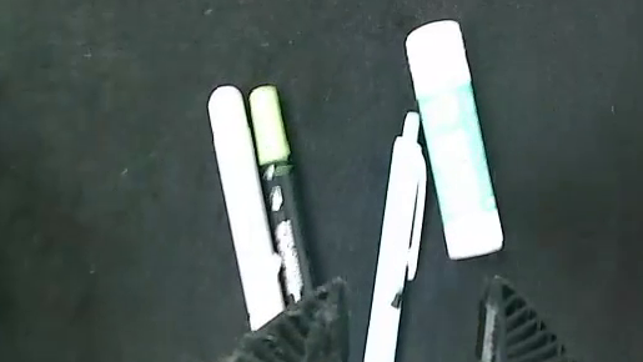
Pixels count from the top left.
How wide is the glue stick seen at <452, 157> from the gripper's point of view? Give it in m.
0.021
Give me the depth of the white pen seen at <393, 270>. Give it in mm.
217
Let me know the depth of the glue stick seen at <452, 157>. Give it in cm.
20.9
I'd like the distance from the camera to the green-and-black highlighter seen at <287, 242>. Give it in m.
0.210
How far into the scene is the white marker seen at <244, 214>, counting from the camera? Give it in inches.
8.2
